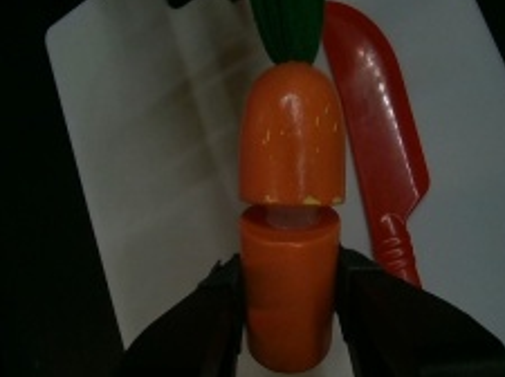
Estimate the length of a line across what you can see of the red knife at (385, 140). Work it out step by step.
Actual span ≈ 3.7 cm
Endpoints: (352, 148), (416, 133)
Span in pixels = √((416 − 352)² + (148 − 133)²) = 66 px
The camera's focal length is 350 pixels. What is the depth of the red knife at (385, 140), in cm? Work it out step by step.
Depth = focal length × actual span / span in pixels = 350 × 3.7 / 66 = 19.6 cm
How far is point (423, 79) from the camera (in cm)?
21.5
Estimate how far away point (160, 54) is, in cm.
25.1
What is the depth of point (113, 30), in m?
0.261
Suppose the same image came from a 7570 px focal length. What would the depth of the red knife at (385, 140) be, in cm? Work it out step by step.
Depth = focal length × actual span / span in pixels = 7570 × 3.7 / 66 = 424.4 cm
